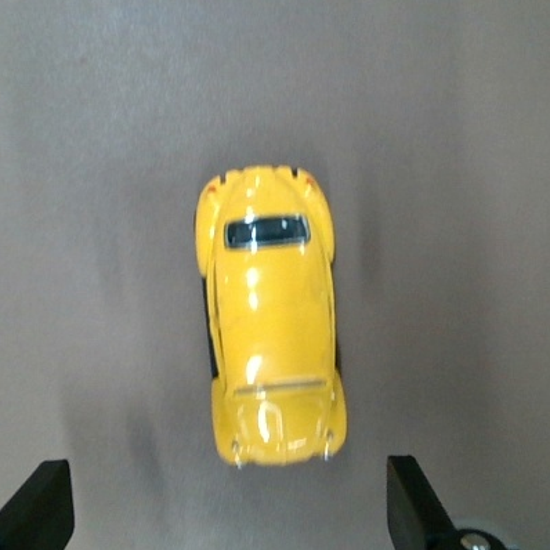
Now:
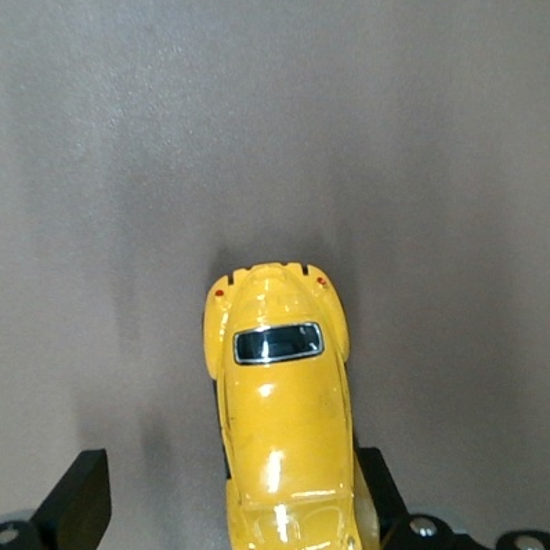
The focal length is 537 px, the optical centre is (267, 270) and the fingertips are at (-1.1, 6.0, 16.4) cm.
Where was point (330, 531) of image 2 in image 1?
[311, 425]
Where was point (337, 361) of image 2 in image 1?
[323, 257]
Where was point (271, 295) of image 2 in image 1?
[261, 188]
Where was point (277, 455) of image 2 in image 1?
[261, 336]
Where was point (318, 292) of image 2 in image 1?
[307, 192]
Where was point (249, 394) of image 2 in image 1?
[237, 277]
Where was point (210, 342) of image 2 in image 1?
[201, 238]
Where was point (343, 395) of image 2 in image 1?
[328, 292]
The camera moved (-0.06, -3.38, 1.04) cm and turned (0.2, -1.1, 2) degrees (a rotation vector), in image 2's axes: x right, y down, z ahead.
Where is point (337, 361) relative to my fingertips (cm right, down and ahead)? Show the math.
In image 1: (323, 257)
Lens distortion: small
With the camera's turn undone = (323, 257) rotated by (-0.2, 1.1, -2) degrees = (333, 257)
Parallax in y = 257 - 361 = -104 px
Pixels from centre = 257 - 270 = -13 px
Depth = (focal length * move down - pixels from centre * move ahead) / parallax = (537 * (-3.38) - (-13) * 1.04) / (-104) = (-1815.06 - (-13.52)) / (-104) = -1801.54 / (-104) = 17.3 cm
Right of the camera = (x - centre x) * depth / focal length = (337 - 267) * 17.3 / 537 = 2.3 cm
Down from the camera = (y - centre y) * depth / focal length = (361 - 270) * 17.3 / 537 = 2.9 cm
Offset = (right, down, depth) - fingertips = (2.3, 2.9, 17.3) - (-1.1, 6.0, 16.4) = (3.4, -3.1, 0.9) cm
Would closing now pinch that exact spot? no
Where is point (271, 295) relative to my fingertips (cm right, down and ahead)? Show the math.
In image 1: (261, 188)
Lens distortion: small
With the camera's turn undone = (261, 188) rotated by (-0.2, 1.1, -2) degrees = (268, 190)
Parallax in y = 190 - 295 = -105 px
Pixels from centre = 190 - 270 = -80 px
Depth = (focal length * move down - pixels from centre * move ahead) / parallax = (537 * (-3.38) - (-80) * 1.04) / (-105) = (-1815.06 - (-83.2)) / (-105) = -1731.86 / (-105) = 16.5 cm
Right of the camera = (x - centre x) * depth / focal length = (271 - 267) * 16.5 / 537 = 0.1 cm
Down from the camera = (y - centre y) * depth / focal length = (295 - 270) * 16.5 / 537 = 0.8 cm
Offset = (right, down, depth) - fingertips = (0.1, 0.8, 16.5) - (-1.1, 6.0, 16.4) = (1.2, -5.2, 0.1) cm
Would closing now pinch that exact spot? no
